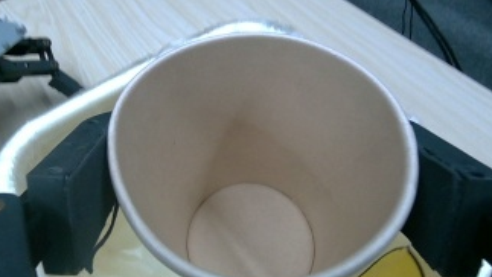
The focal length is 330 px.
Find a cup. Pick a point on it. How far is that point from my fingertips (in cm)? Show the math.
Where the fingertips would meet: at (240, 127), depth ≈ 11.2 cm
Cup: at (262, 146), depth ≈ 13.6 cm
Ahead = object depth - fingertip depth = 13.6 - 11.2 = 2.4 cm
Right of the fingertips ≈ 1.1 cm
Down from the fingertips ≈ 1.0 cm
Distance = √(ahead² + right² + down²) = √(2.4² + 1.1² + 1.0²) = 2.8 cm
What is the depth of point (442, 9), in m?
1.519
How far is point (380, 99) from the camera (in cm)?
8.0
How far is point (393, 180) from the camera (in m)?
0.074
